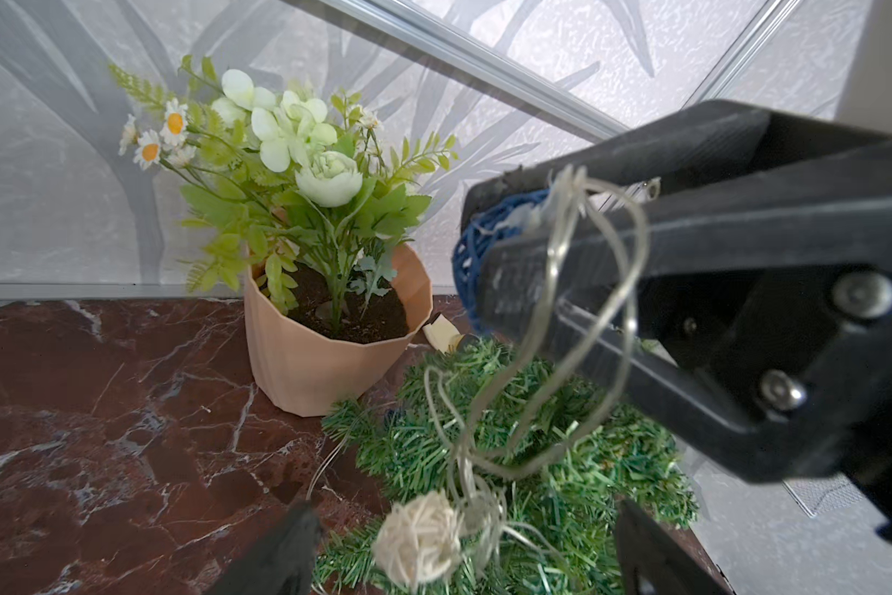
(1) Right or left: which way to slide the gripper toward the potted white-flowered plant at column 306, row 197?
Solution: Left
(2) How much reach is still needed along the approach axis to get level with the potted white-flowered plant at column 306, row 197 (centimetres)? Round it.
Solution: 22 cm
